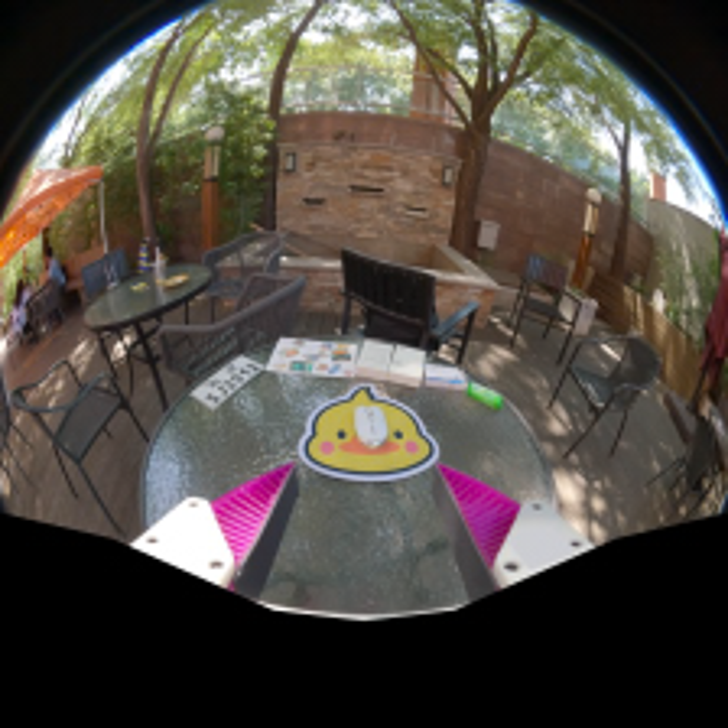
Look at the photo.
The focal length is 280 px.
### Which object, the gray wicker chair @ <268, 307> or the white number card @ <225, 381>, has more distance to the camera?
gray wicker chair

